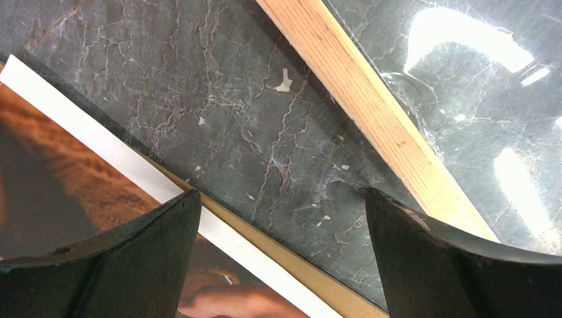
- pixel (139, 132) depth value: 15.0 centimetres.
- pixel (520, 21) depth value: 11.8 centimetres.
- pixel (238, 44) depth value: 13.1 centimetres.
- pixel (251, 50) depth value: 13.2 centimetres.
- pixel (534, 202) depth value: 14.5 centimetres.
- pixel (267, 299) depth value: 17.7 centimetres.
